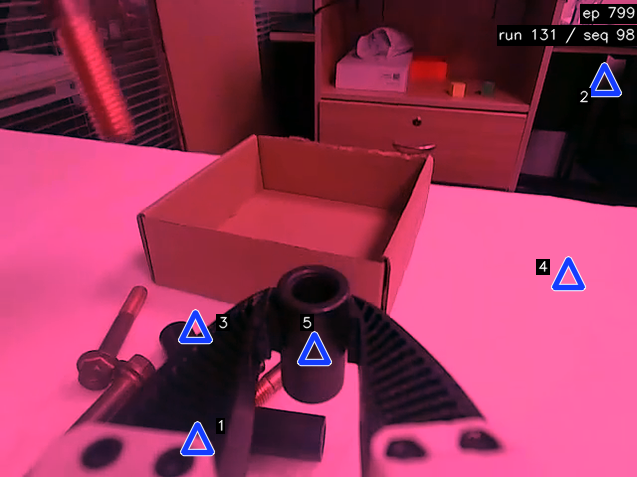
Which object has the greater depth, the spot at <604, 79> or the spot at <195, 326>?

The spot at <604, 79>.

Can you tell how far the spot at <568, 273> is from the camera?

Around 319mm.

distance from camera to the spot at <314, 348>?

Around 121mm.

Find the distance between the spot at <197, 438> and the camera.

Around 76mm.

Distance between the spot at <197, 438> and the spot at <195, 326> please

Around 193mm.

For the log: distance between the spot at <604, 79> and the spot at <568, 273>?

Around 1798mm.

